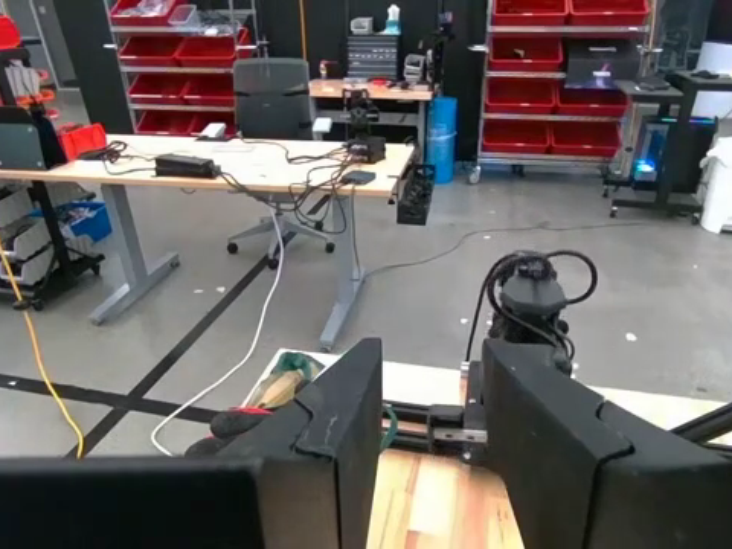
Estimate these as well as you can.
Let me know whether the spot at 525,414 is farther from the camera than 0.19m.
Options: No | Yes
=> No
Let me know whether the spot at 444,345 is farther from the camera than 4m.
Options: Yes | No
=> No
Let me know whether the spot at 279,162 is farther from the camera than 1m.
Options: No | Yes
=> Yes
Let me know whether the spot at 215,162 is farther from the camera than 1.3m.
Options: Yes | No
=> Yes
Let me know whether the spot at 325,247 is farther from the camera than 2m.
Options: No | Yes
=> Yes
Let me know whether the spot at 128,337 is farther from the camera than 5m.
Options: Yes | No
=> No
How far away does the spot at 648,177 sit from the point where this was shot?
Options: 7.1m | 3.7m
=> 3.7m
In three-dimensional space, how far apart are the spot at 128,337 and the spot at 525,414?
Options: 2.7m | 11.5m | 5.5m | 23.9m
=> 2.7m
